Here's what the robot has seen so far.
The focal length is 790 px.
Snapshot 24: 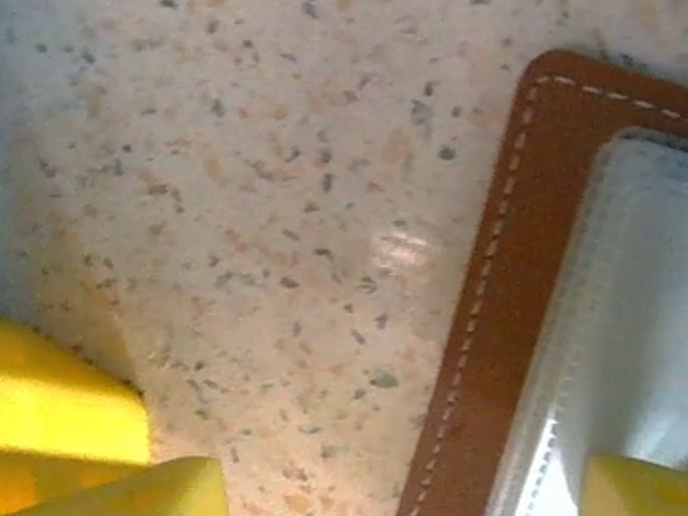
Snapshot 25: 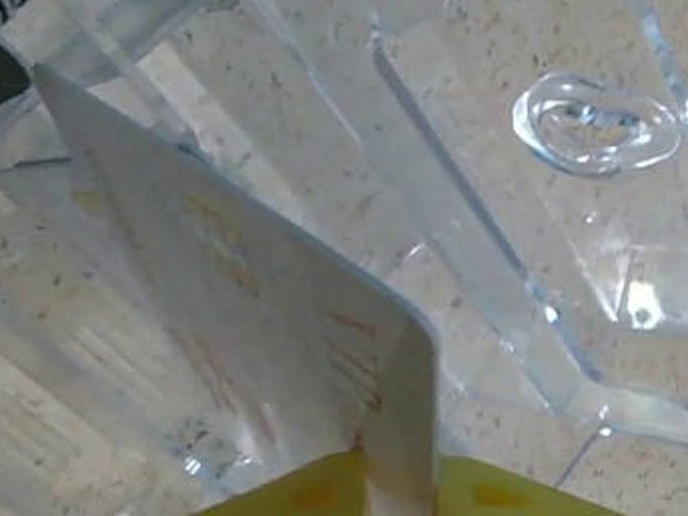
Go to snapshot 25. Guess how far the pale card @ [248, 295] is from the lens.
101 mm.
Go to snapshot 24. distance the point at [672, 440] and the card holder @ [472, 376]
Somewhere around 27 mm.
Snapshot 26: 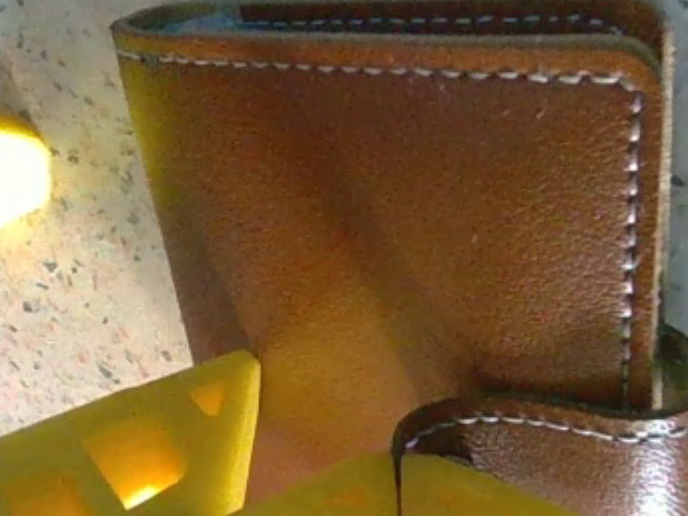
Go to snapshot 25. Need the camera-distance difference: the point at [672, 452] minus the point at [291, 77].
by 123 mm
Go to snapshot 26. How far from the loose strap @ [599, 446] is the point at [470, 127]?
approx 40 mm
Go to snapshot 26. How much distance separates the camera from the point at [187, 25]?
110 mm or so.
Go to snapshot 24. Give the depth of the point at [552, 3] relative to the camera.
About 90 mm.
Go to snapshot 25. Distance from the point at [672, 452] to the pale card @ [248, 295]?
approx 252 mm
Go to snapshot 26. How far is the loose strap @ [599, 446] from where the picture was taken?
Maybe 91 mm.
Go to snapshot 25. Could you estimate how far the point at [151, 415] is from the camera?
I'd estimate 173 mm.
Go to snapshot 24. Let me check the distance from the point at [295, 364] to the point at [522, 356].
About 41 mm apart.
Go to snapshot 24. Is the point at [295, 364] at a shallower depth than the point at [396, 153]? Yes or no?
no
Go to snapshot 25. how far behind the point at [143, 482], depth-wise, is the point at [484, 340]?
That's about 52 mm.
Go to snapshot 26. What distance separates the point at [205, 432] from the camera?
Approximately 102 mm.
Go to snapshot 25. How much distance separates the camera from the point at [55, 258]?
Approximately 155 mm.
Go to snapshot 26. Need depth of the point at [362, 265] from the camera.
100 mm from the camera.
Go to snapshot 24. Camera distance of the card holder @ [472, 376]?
I'd estimate 108 mm.
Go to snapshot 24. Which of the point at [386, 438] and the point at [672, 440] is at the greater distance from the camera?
the point at [386, 438]
